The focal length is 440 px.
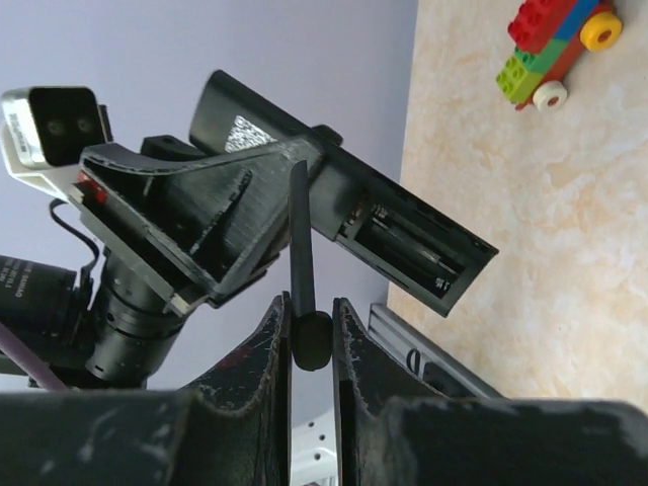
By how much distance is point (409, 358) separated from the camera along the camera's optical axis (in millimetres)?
597

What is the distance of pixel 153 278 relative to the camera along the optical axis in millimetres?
212

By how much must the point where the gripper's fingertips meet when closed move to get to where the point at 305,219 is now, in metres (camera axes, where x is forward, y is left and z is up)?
(0.011, 0.004, 0.030)

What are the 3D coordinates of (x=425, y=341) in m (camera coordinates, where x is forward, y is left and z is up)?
(0.626, -0.146, -0.142)

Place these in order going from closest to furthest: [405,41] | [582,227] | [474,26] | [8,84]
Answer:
[582,227], [474,26], [8,84], [405,41]

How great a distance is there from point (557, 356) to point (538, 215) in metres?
0.14

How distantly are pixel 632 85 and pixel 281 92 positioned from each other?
477mm

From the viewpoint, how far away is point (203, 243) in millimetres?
205

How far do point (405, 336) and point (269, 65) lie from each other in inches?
18.39

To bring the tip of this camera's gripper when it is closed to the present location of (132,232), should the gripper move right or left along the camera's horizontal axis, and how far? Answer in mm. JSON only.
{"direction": "left", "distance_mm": 92}

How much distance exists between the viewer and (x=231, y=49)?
2.140 feet

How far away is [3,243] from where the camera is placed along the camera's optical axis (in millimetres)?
614

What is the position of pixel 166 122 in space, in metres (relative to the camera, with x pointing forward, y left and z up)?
(0.646, 0.232, 0.178)

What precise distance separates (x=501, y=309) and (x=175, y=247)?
1.270 ft

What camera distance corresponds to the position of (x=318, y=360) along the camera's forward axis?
127mm

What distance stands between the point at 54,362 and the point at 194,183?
5.58 inches

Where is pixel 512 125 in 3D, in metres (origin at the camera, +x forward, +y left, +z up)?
(0.468, -0.203, 0.127)

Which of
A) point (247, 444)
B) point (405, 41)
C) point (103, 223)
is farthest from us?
point (405, 41)

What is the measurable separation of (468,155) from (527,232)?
0.458 feet

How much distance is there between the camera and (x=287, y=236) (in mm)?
233

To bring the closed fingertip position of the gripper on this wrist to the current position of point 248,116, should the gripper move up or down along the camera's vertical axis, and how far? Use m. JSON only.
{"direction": "up", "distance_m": 0.079}

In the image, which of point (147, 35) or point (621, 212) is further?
point (147, 35)

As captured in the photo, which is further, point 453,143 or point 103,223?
point 453,143

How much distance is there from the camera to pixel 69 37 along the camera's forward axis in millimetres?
590

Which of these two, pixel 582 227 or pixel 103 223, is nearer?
pixel 103 223

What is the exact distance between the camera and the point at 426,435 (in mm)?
32

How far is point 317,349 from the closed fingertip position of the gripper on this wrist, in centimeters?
2.5
